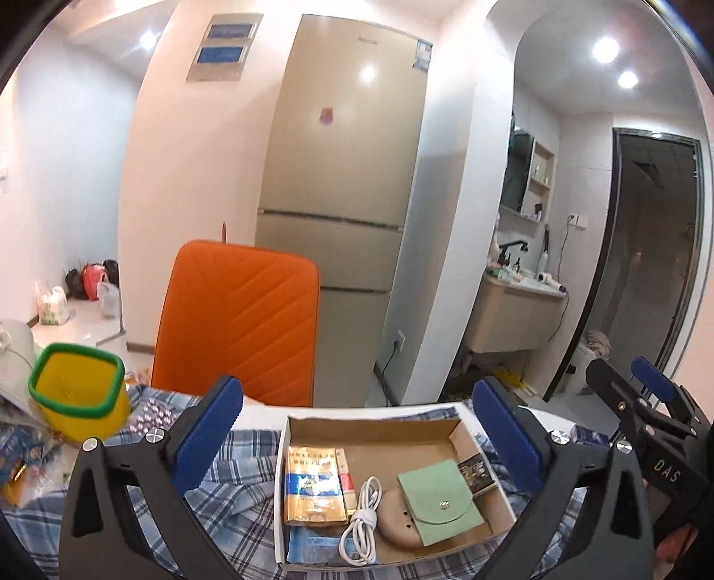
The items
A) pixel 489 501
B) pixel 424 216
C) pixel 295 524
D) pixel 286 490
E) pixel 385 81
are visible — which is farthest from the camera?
pixel 424 216

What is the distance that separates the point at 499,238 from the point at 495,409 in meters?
1.87

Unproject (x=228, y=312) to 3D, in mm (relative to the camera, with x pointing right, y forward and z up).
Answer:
(-260, 519, -29)

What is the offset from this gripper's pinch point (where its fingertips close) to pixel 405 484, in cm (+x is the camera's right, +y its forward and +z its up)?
(5.4, 11.1, -16.6)

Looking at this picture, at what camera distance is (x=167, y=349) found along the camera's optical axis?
50.9cm

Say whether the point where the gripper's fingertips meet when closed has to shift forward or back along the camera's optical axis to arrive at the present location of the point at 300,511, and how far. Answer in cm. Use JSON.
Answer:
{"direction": "forward", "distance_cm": 5.1}

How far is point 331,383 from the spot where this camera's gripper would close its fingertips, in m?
1.06

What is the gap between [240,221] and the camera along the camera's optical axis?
127.2 cm

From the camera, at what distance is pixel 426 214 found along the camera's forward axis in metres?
1.29

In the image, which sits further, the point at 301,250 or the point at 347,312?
the point at 347,312

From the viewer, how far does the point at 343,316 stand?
1.02 m

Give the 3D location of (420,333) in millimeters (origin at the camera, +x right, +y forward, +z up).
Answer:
(309, 1282, -170)

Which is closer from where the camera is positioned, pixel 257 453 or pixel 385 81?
pixel 257 453

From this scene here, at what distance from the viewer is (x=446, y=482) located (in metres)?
0.24

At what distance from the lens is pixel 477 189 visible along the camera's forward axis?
41.18 inches

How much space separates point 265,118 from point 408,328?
4.280ft

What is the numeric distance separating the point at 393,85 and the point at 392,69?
0.236 feet

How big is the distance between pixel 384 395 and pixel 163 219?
1599mm

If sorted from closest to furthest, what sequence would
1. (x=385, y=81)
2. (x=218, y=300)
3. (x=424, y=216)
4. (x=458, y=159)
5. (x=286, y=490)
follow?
(x=286, y=490) < (x=218, y=300) < (x=385, y=81) < (x=458, y=159) < (x=424, y=216)

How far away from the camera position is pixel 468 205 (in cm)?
106.4

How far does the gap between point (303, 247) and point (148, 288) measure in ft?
3.59

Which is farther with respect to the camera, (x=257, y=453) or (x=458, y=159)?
(x=458, y=159)

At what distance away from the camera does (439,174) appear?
1.19 m

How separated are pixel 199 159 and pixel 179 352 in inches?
42.53

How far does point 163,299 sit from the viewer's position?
1.30 meters

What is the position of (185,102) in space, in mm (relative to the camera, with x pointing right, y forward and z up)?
(-884, 946, 1015)

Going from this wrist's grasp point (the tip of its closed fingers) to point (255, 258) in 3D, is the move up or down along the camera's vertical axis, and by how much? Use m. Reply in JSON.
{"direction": "up", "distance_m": 0.112}
